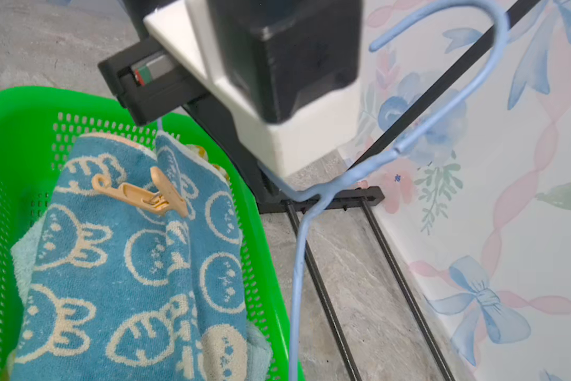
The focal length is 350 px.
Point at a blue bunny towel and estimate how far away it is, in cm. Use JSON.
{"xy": [131, 351], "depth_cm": 25.1}
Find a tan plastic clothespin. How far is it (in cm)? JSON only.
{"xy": [159, 201], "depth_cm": 26.4}
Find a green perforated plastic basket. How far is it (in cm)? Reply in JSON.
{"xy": [26, 124], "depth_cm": 33.1}
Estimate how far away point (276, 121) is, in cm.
9.3
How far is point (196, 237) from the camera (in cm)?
28.8
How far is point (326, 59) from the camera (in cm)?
8.7
